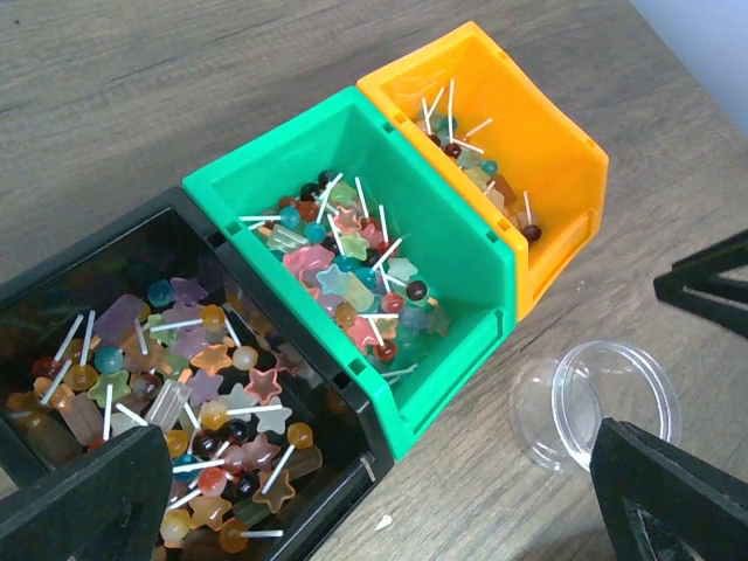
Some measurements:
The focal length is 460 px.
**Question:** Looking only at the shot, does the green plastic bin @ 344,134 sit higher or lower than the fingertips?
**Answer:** higher

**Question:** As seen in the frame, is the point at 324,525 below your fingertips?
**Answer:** yep

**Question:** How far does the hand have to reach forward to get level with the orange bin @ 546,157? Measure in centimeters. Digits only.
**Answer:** 27.8

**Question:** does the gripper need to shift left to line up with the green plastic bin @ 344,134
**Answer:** yep

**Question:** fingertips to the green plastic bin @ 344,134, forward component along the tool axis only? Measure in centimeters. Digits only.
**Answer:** 23.7

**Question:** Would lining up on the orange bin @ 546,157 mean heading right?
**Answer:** yep

